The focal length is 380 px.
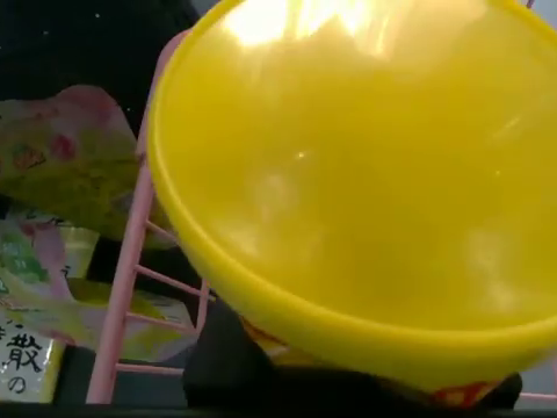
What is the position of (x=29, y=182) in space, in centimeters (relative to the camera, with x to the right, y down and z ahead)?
(-19.5, -2.0, 30.6)

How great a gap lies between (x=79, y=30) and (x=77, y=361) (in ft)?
1.054

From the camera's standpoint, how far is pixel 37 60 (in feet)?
0.798

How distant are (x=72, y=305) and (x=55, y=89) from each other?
0.142m

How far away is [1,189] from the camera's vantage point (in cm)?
31.7

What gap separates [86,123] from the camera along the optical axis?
0.263 meters

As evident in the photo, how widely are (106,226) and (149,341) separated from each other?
0.385 feet

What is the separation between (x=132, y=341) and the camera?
304 millimetres

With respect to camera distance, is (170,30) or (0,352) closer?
(170,30)

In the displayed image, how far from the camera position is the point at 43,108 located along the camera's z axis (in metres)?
0.258

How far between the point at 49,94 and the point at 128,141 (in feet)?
0.189

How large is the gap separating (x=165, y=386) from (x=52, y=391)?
0.405 feet

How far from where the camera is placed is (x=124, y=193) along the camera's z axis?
31.6 cm

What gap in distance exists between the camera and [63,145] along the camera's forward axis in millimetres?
276

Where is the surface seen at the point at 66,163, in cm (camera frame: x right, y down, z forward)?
(-15.6, -3.4, 28.7)

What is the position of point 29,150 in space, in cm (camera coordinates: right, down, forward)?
(-18.0, -4.2, 28.2)

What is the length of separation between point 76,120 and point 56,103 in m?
0.015

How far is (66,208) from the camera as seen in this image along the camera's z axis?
0.336m

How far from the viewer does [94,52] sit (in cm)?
24.3
